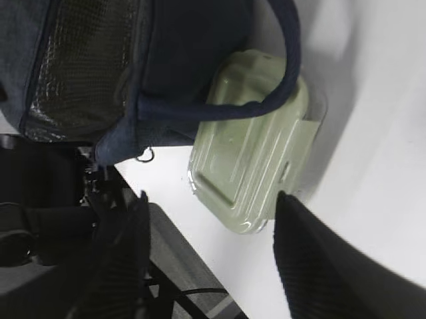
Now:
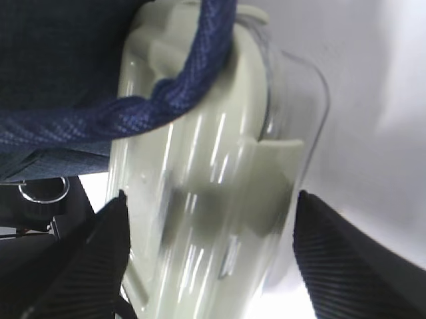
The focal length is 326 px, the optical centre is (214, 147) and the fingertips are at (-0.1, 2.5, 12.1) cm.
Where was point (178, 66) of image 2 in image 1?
[267, 86]
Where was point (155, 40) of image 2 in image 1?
[247, 72]
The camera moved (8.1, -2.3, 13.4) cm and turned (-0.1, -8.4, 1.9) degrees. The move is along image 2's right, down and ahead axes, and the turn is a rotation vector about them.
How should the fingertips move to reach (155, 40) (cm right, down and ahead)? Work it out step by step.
Same point in image 1: (247, 72)
Lens distortion: small
Without the rotation = (247, 72) rotated by (0.1, 8.4, -1.9) degrees = (294, 68)
Disparity in x = 294 − 155 = 139 px
Pixels from centre = 294 − 214 = 80 px
Depth = (focal length × move right − pixels from centre × move ahead) / disparity = (326 × 8.1 − 80 × 13.4) / 139 = (2640.6 − 1072) / 139 = 1568.6 / 139 = 11.3 cm
Right of the camera = (x − centre x) × depth / focal length = (155 − 214) × 11.3 / 326 = -2.0 cm
Down from the camera = (y − centre y) × depth / focal length = (40 − 147) × 11.3 / 326 = -3.7 cm
From the fingertips = (right, down, depth) − fingertips = (-2.0, -3.7, 11.3) − (-0.1, 2.5, 12.1) = (-1.9, -6.2, -0.8) cm
Between the fingers? no
